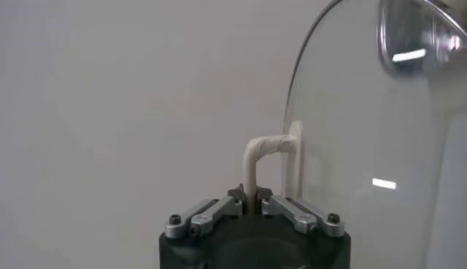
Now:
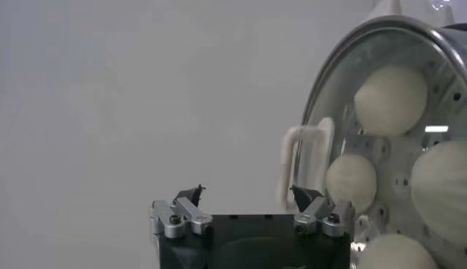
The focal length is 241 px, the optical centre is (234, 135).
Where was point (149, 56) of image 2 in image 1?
out of view
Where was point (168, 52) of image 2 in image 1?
out of view
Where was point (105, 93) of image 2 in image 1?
out of view
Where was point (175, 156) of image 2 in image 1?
[248, 36]
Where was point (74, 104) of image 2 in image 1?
out of view
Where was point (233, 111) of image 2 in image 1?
out of view
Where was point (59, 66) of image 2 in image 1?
out of view
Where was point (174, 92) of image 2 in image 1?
out of view
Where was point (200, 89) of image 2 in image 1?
out of view
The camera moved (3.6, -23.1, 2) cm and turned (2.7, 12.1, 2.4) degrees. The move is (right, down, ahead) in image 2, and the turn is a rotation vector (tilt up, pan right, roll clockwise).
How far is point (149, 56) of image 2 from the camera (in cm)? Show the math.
Match in image 1: out of view, so can't triangulate
Depth by eye ≈ 50.9 cm
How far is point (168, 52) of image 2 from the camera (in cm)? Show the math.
Match in image 1: out of view, so can't triangulate
Depth by eye ≈ 51.6 cm
